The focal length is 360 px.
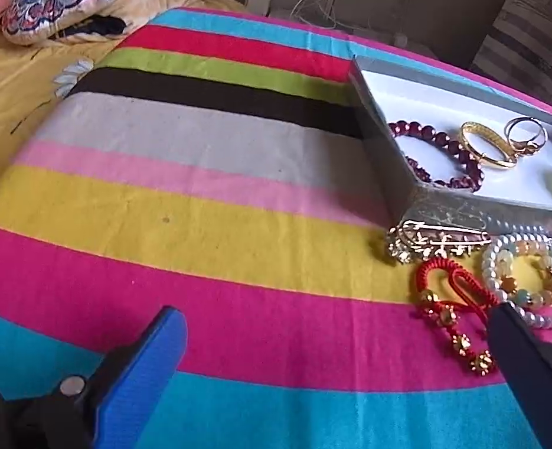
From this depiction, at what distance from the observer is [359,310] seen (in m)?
0.154

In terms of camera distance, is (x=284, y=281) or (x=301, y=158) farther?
(x=301, y=158)

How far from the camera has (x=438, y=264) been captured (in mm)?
175

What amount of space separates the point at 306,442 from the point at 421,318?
78 mm

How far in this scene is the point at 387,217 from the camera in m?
0.196

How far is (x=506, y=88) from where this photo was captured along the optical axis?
429 mm

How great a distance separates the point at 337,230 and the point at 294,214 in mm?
24

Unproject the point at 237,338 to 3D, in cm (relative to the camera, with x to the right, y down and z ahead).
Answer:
(-1.6, 4.4, 13.7)

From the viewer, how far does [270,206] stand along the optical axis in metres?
0.188

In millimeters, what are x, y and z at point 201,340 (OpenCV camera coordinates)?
(-30, 44, 134)

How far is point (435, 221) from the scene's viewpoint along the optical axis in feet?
0.598

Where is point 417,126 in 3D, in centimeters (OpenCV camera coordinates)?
(10.4, -7.3, 25.1)

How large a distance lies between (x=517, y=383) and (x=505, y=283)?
0.366ft

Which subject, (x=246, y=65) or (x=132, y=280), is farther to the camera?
(x=246, y=65)

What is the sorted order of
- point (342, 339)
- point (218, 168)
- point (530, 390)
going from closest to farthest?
point (530, 390) → point (342, 339) → point (218, 168)

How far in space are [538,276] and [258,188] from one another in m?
0.179

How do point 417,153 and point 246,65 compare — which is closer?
point 417,153

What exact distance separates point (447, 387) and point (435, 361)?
0.043ft

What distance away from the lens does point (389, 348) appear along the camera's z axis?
14.2 cm

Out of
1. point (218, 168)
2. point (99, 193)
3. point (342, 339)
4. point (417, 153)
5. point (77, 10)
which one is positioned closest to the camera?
point (342, 339)

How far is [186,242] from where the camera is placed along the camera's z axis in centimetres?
16.4

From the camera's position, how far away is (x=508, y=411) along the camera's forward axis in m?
0.123

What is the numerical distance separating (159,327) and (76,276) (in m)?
0.067
